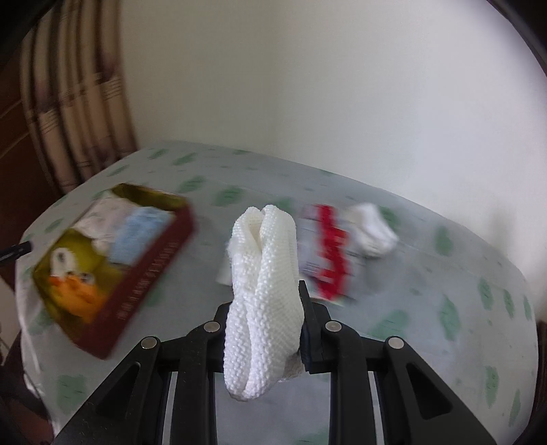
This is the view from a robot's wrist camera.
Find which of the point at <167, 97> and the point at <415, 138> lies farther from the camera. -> The point at <167, 97>
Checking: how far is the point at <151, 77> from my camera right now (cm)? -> 48.2 cm
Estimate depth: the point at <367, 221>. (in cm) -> 27.3 cm
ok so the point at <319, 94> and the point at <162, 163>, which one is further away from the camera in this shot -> The point at <162, 163>
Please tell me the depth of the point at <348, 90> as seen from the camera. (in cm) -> 30.2 cm
